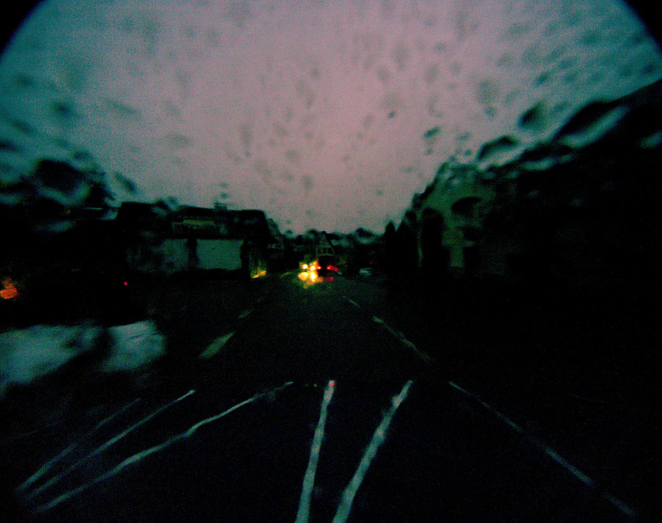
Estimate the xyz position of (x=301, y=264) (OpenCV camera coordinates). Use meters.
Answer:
(-7.31, 0.07, 55.24)

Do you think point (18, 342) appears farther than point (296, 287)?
No

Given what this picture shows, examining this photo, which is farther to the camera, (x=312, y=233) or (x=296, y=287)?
(x=312, y=233)

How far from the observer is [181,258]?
68.3 ft

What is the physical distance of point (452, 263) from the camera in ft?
55.9

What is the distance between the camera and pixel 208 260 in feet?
71.7

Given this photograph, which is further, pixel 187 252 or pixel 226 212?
pixel 226 212

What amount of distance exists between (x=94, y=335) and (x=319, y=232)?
180ft

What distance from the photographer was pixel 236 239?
22.9 metres

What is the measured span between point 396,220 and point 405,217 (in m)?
28.8

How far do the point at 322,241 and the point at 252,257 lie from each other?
1405 inches

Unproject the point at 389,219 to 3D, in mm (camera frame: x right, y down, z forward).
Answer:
(3938, -3056, 15997)

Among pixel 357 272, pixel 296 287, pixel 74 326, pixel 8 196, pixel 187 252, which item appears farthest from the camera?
pixel 8 196

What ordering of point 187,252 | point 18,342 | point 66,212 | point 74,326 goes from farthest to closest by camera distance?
point 66,212 → point 187,252 → point 74,326 → point 18,342

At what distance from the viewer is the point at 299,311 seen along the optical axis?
8.17 metres

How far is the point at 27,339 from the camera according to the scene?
16.5 feet

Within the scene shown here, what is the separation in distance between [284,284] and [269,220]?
34.7m

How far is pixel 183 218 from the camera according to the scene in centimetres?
2976

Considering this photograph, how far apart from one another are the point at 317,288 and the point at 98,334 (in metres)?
10.9

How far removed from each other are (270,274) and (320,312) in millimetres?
25656

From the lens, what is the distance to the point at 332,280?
21.8 meters

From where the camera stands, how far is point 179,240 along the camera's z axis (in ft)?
67.8

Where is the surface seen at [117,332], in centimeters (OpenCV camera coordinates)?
(-533, 169, 576)
